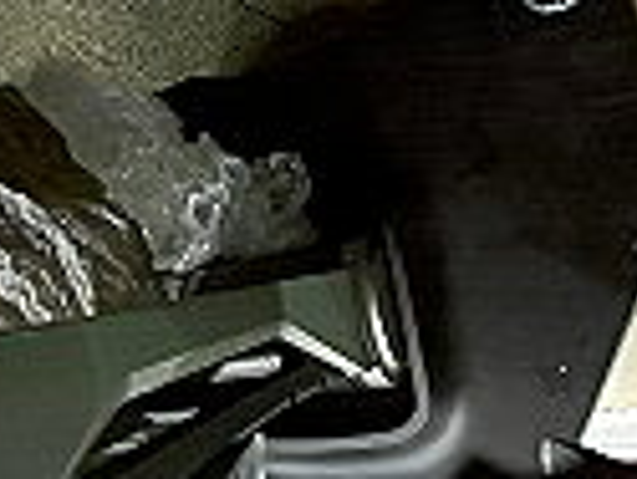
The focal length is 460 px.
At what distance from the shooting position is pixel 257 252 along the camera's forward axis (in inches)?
16.51

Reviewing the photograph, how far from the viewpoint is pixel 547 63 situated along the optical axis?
374mm

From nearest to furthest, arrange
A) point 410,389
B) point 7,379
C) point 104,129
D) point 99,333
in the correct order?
1. point 7,379
2. point 99,333
3. point 104,129
4. point 410,389

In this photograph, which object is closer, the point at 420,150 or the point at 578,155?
the point at 578,155

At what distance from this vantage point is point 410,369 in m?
0.379

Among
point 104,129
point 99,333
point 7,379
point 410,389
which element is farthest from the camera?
point 410,389

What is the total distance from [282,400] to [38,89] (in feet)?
0.777

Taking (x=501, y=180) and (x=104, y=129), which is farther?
(x=501, y=180)

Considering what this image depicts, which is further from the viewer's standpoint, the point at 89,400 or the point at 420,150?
the point at 420,150

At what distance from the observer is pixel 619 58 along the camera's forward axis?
35.1 cm

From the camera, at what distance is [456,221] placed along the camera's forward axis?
1.306 ft

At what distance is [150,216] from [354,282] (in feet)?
0.516

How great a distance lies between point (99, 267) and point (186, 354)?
14.0 cm

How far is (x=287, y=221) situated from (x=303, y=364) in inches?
6.42

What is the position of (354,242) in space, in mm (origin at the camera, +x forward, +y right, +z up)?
(365, 29, -2)

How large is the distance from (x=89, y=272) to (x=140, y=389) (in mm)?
153

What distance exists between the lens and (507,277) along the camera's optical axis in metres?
0.378

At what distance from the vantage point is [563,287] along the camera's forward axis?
14.24 inches

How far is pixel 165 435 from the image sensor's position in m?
0.196

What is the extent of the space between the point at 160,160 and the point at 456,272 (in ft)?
0.836

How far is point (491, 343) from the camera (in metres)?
0.378

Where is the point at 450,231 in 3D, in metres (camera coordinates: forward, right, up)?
(0.399, 0.117, 0.007)

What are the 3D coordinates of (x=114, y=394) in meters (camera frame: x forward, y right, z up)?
(0.167, -0.072, -0.055)
